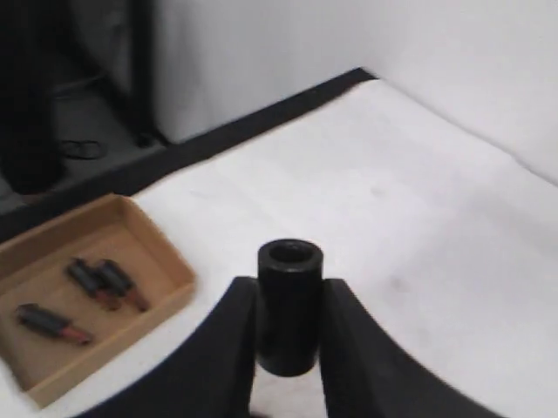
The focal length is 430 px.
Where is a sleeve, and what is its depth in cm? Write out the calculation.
Pixel: (290, 305)
Edge pixels: (290, 239), (290, 376)
Apparent span = 376 - 239 = 137 px
Physical span ~ 3.6 cm
Depth = focal length * physical span / apparent span = 430 * 3.6 / 137 = 11.3 cm
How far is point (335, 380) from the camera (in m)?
0.095
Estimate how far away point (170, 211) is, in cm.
57.2
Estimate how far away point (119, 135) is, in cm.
173.1
